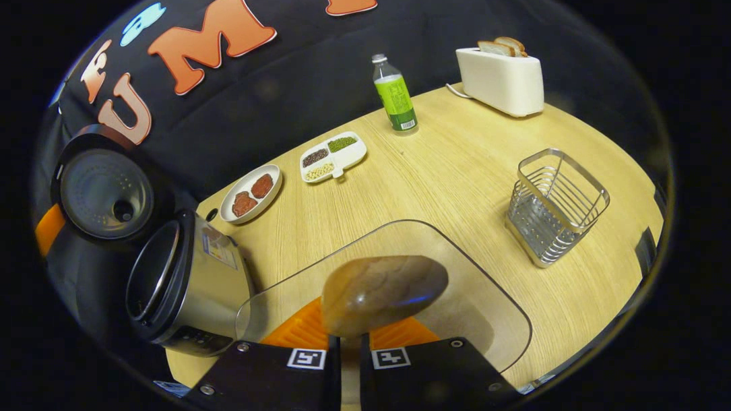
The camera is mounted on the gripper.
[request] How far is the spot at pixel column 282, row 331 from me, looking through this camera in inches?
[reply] About 3.4in.
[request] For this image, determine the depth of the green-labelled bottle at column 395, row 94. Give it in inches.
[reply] About 14.3in.
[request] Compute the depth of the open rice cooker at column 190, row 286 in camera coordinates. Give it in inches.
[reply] About 6.2in.
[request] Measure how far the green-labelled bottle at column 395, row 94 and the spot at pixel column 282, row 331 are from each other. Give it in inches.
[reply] About 17.0in.
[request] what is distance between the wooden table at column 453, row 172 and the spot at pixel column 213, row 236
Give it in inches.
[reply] About 15.6in.
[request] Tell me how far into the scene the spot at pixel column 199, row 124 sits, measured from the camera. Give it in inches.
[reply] About 18.7in.
